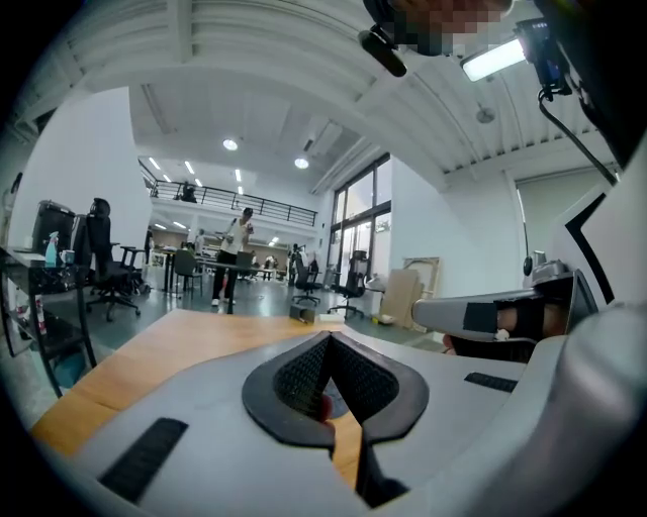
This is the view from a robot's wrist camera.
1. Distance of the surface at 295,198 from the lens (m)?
6.65 m
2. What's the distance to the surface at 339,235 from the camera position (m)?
5.72 m
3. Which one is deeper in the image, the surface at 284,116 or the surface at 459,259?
the surface at 284,116
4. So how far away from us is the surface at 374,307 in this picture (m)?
2.65 m
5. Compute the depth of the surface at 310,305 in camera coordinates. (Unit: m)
3.14 m
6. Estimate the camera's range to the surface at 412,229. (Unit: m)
2.73 m
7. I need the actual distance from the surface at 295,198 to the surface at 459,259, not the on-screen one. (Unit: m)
6.46 m
